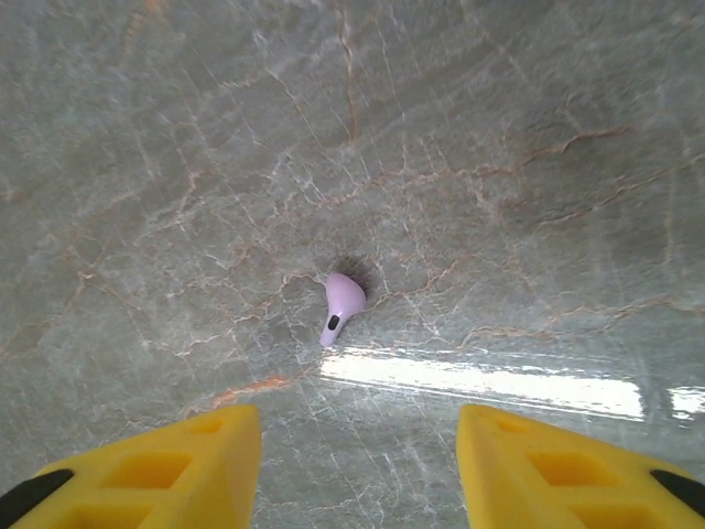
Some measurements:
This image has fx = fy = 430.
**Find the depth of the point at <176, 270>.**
20.2 centimeters

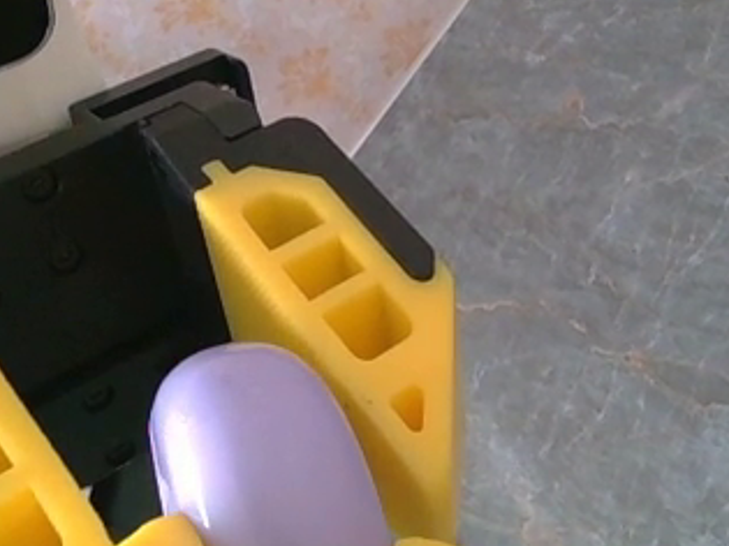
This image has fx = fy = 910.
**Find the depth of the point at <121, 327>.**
16.5 centimeters

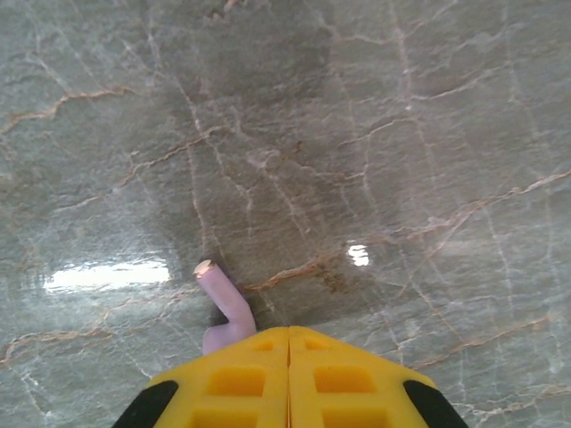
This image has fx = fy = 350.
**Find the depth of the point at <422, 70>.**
7.5 centimeters

